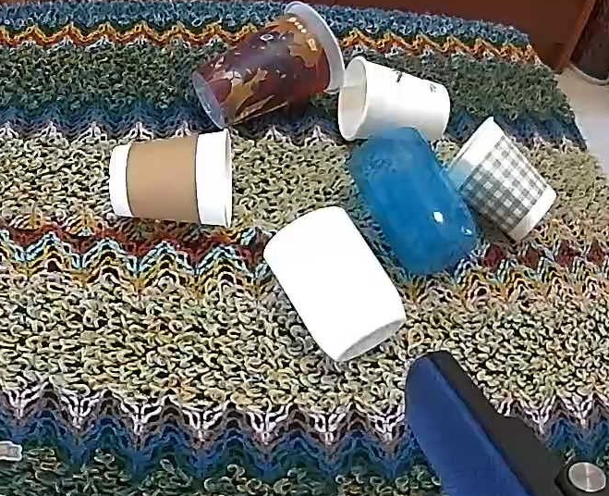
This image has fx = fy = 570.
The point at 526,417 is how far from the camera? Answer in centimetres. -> 38.6 cm.
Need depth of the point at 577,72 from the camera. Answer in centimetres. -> 182.7 cm.
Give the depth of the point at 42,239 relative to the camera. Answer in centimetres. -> 38.9 cm.
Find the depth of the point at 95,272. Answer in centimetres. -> 38.8 cm.
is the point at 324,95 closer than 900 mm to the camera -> Yes.
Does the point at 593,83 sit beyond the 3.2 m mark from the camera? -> No.
